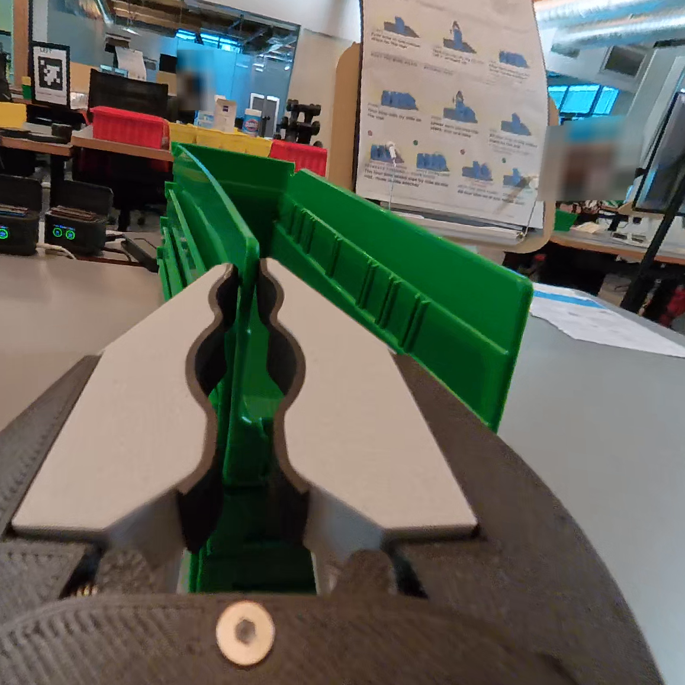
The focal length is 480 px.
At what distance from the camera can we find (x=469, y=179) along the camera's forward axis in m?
0.647

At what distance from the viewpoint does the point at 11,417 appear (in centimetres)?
29.6

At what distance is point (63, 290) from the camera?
48.8 centimetres

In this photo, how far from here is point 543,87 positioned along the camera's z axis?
70.5 cm

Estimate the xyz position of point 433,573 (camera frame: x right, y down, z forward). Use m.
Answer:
(0.010, 0.028, 0.065)

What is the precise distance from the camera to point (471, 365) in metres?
0.182

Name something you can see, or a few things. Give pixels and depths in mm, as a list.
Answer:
- top green bin (393, 293): 225 mm
- instruction sheet (448, 84): 637 mm

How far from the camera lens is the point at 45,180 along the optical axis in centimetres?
233.0

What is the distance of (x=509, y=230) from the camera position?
26.26 inches

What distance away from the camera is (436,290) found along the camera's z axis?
0.203 meters

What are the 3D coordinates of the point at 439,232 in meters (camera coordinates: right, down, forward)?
(0.115, -0.145, 0.626)
